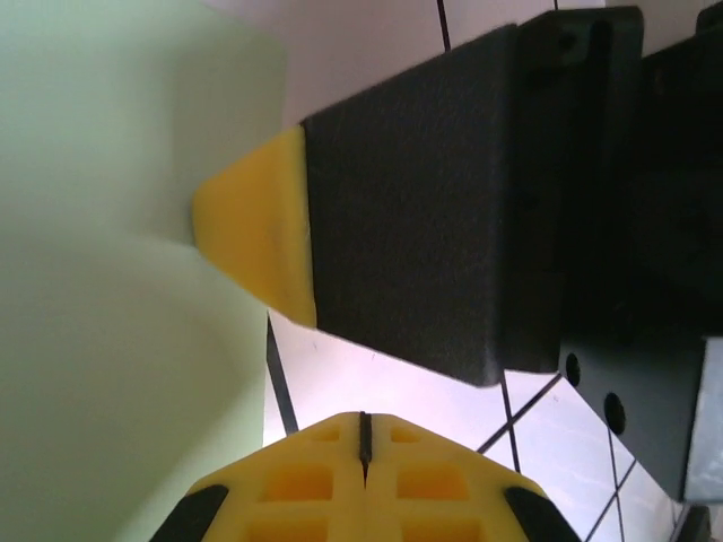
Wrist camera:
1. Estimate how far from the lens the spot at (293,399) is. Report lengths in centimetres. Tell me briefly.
Measured from the camera, the spot at (293,399) is 12.0 centimetres away.
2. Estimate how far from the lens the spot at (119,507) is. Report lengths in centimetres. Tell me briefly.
Measured from the camera, the spot at (119,507) is 9.2 centimetres away.
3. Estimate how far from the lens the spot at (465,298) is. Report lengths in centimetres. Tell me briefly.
Measured from the camera, the spot at (465,298) is 7.1 centimetres away.
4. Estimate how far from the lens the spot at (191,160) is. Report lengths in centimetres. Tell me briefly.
Measured from the camera, the spot at (191,160) is 10.2 centimetres away.
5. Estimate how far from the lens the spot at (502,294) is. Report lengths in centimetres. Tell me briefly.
Measured from the camera, the spot at (502,294) is 7.2 centimetres away.
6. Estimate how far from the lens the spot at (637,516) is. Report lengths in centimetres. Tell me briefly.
Measured from the camera, the spot at (637,516) is 29.6 centimetres away.
